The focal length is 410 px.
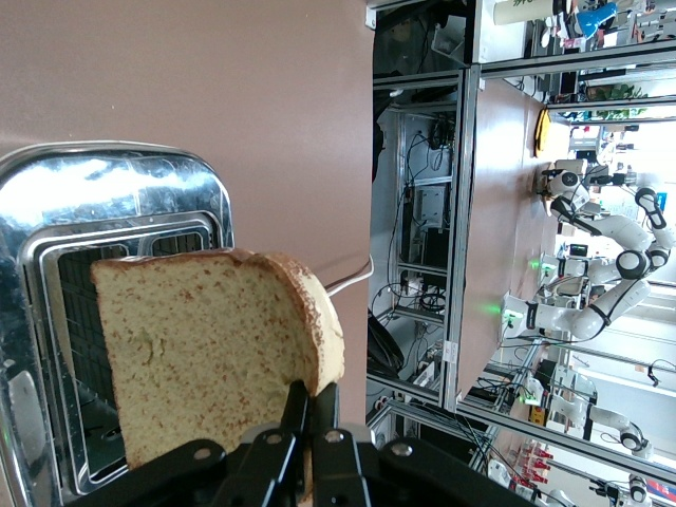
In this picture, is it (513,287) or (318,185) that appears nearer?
(318,185)

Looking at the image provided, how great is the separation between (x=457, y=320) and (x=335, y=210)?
2.830ft

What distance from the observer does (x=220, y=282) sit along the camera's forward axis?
0.192 metres

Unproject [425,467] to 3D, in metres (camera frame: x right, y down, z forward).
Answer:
(0.021, 0.053, 0.101)

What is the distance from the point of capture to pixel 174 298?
206mm

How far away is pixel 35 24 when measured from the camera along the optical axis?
1.061ft

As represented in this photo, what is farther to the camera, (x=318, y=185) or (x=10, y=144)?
(x=318, y=185)

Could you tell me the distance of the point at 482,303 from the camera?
5.137ft

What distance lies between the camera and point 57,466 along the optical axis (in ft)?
0.714

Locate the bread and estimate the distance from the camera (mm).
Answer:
(207, 354), 195 mm

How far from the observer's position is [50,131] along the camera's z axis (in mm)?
340

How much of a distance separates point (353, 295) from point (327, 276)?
0.325ft

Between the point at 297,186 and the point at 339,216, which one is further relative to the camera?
the point at 339,216

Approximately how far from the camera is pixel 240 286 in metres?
0.184

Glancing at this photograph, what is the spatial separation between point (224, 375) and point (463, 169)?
1210mm

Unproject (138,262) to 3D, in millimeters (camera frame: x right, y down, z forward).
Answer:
(-106, 4, 213)

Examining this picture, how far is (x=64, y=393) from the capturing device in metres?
0.216

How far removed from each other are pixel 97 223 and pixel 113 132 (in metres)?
0.211
